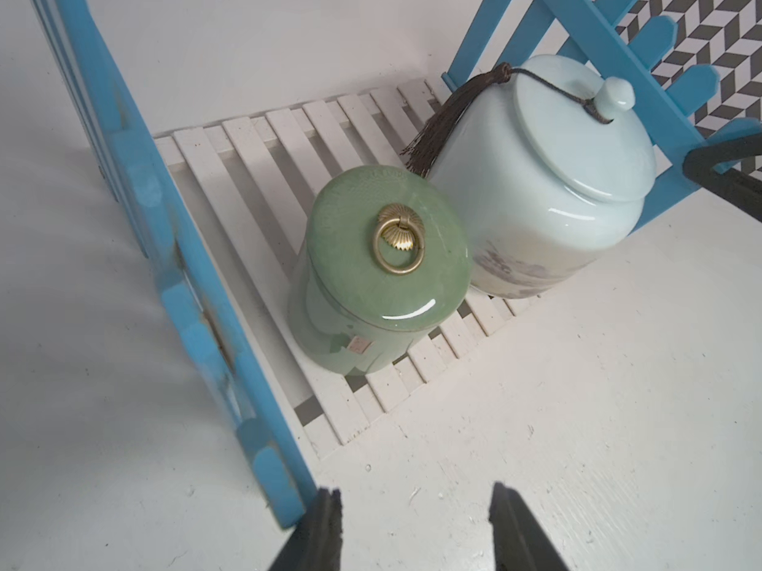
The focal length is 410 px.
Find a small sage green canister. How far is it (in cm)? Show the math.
Location: (374, 294)
Edge pixels: (301, 252), (464, 296)
Size in pixels = √((464 − 301)² + (296 − 252)²) = 169 px
Real size ≈ 8.2 cm
Depth = focal length × real size / size in pixels = 410 × 8.2 / 169 = 19.9 cm
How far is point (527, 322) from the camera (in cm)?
33.4
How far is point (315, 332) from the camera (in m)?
0.223
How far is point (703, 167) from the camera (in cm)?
25.2
